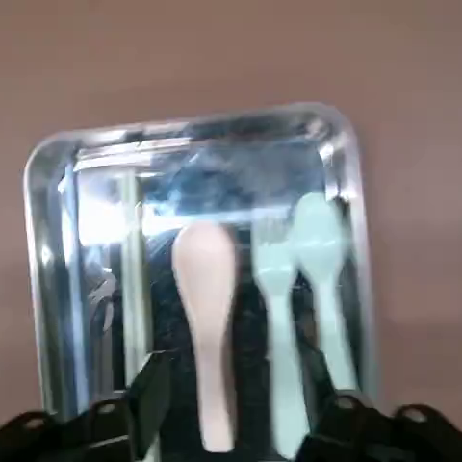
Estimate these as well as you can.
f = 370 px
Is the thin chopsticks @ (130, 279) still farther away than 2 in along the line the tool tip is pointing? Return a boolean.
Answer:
True
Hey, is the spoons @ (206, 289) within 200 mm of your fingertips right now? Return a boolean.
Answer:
True
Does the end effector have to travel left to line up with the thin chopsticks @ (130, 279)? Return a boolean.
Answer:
True
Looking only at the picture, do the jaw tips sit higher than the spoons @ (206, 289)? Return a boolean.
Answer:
False
